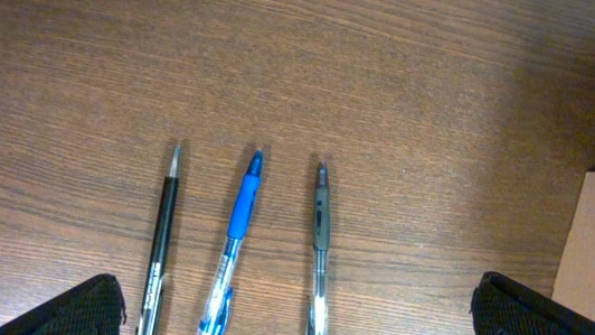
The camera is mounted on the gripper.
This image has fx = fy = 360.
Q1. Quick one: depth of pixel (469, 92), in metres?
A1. Around 0.253 m.

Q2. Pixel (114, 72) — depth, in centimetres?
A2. Around 23.4 cm.

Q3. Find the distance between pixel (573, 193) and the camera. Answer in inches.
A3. Around 10.1 in.

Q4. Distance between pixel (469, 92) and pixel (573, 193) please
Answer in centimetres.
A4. Around 10.7 cm.

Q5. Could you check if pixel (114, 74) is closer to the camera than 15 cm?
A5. No.

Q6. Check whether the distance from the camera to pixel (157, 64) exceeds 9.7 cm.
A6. Yes.

